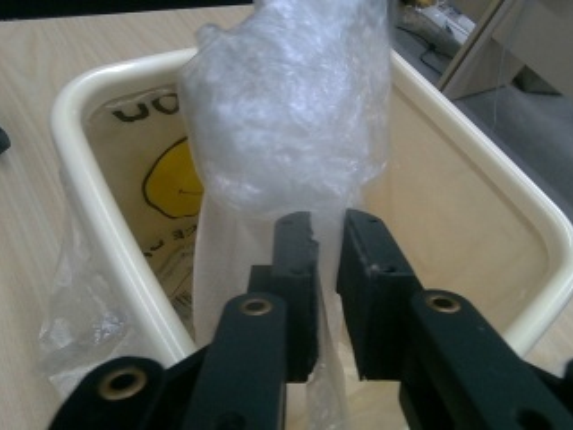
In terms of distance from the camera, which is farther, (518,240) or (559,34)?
(559,34)

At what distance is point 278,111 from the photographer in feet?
0.392

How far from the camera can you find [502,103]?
167.4 centimetres

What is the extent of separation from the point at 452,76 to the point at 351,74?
153.6cm

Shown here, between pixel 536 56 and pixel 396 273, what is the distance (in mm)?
1506

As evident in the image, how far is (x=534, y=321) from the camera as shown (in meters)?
0.123

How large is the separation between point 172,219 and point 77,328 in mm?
94

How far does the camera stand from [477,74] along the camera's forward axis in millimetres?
1512

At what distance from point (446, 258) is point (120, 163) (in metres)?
0.165

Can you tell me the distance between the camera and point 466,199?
0.180 m

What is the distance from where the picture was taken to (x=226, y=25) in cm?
43.4

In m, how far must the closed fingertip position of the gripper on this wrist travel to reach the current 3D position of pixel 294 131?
0.033

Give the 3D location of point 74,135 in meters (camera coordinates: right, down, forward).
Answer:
(-0.065, -0.024, 0.119)

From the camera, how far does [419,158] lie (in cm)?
19.3

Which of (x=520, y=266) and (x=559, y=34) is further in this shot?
(x=559, y=34)

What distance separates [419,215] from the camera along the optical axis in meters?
0.206

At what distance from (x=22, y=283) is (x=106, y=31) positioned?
265 mm

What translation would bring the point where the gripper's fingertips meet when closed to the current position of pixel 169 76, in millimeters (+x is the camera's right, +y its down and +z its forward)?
(-55, -60, 37)

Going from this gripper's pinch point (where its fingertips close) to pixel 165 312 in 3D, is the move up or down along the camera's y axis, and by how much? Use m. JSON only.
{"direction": "down", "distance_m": 0.018}

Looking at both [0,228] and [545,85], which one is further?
[545,85]

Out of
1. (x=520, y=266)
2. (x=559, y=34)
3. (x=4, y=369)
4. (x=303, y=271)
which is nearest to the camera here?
(x=303, y=271)

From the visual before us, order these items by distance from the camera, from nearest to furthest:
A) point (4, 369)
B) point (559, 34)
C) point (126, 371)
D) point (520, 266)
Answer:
point (126, 371), point (520, 266), point (4, 369), point (559, 34)

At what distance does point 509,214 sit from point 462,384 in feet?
0.448

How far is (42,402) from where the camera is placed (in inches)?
8.00

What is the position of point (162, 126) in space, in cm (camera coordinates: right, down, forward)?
(-5.4, -3.9, 17.0)

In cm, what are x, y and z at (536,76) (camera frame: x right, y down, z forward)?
(112.6, -62.6, 173.1)

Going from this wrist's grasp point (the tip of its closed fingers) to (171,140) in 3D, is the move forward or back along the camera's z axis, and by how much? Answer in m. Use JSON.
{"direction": "forward", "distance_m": 0.068}
